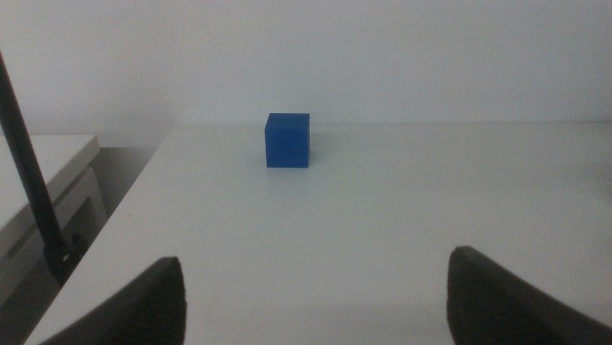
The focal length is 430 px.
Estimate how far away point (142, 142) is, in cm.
67.5
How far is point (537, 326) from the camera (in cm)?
7.7
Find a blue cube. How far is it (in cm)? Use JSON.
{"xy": [288, 141], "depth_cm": 51.2}
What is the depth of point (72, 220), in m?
0.595
